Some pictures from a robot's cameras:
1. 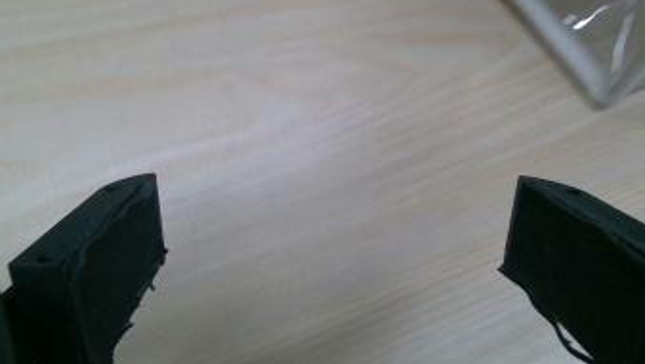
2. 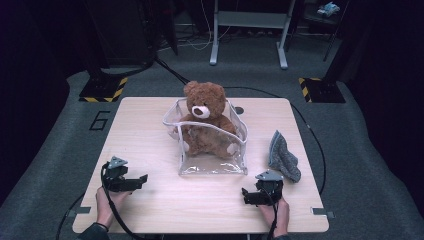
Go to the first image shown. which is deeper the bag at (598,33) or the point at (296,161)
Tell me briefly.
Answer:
the bag at (598,33)
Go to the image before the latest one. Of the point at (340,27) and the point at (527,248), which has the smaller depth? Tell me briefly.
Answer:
The point at (527,248), it seems.
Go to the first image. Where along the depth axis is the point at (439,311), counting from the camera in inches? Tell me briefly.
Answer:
5.1in.
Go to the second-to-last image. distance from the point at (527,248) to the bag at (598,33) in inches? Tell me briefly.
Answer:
Just about 6.7in.
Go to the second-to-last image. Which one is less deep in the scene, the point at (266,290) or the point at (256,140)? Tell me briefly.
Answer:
The closer one is the point at (266,290).
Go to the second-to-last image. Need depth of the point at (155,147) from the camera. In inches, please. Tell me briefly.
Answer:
That's 5.4in.
